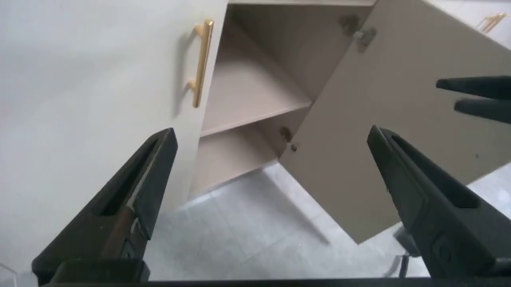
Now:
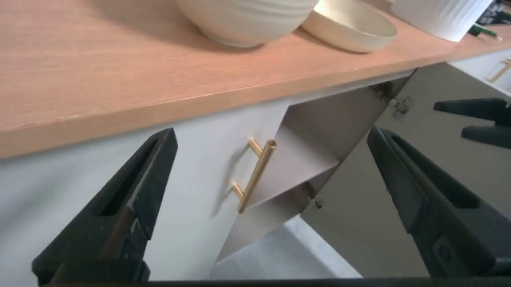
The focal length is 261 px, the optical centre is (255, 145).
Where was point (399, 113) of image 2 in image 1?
[363, 46]
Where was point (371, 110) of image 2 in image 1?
[339, 47]
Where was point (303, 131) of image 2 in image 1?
[281, 75]
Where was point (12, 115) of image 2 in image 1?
out of view
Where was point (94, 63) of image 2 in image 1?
out of view
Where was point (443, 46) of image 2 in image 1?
out of view
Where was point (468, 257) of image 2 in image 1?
on the gripper
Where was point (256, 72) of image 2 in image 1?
out of view
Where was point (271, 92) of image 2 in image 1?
out of view
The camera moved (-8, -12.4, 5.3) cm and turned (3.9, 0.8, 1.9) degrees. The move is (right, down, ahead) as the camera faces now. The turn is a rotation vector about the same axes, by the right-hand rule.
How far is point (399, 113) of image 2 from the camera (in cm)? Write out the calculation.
In image 1: (363, 46)
Lens distortion: small
With the camera's turn undone = (363, 46) rotated by (-3.9, -0.8, -1.9) degrees = (353, 63)
Parallax in y = 63 - 113 = -50 px
Pixels from centre = 63 - 145 = -82 px
Depth = (focal length * move down - pixels from centre * move ahead) / parallax = (261 * (-12.4) - (-82) * 5.3) / (-50) = (-3236.4 - (-434.6)) / (-50) = -2801.8 / (-50) = 56.0 cm
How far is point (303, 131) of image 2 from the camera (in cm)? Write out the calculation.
In image 1: (281, 75)
Lens distortion: small
With the camera's turn undone = (281, 75) rotated by (-3.9, -0.8, -1.9) degrees = (275, 93)
Parallax in y = 93 - 131 = -38 px
Pixels from centre = 93 - 145 = -52 px
Depth = (focal length * move down - pixels from centre * move ahead) / parallax = (261 * (-12.4) - (-52) * 5.3) / (-38) = (-3236.4 - (-275.6)) / (-38) = -2960.8 / (-38) = 77.9 cm
